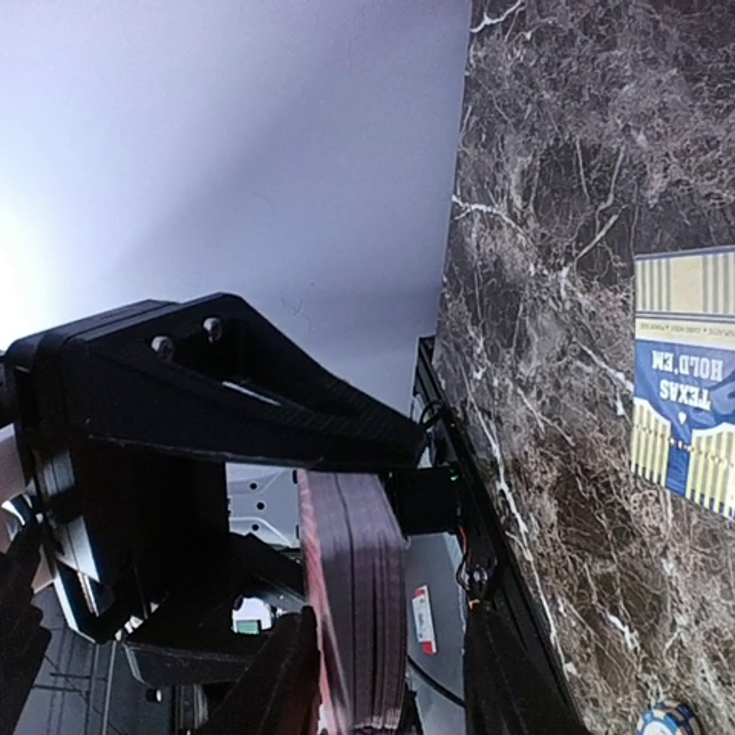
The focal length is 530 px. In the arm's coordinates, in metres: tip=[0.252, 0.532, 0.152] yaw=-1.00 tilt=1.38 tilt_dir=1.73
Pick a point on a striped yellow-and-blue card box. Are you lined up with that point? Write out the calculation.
Striped yellow-and-blue card box: pixel (712, 307)
Spot straight below the gripper: (392, 634)
Gap right in the picture ~ -0.040 m (as if seen from straight overhead; perspective puts the point's pixel right of the landing spot)
Gap up in the picture ~ 0.069 m
Picture right, in the arm's axes = (cos(yaw), sin(yaw)) = (cos(-1.00), sin(-1.00)) = (0.540, -0.841)
Picture up, in the arm's axes = (-sin(yaw), cos(yaw)) = (0.841, 0.540)
Move = gap right * picture right + gap up * picture up = -0.040 * (0.540, -0.841) + 0.069 * (0.841, 0.540) = (0.036, 0.071) m
New position = tip + move = (0.252, 0.532) + (0.036, 0.071) = (0.288, 0.603) m
Distance to move = sqrt(0.036**2 + 0.071**2) = 0.080 m
Lined up (within 0.02 m)? 0.080 >= 0.02, so no
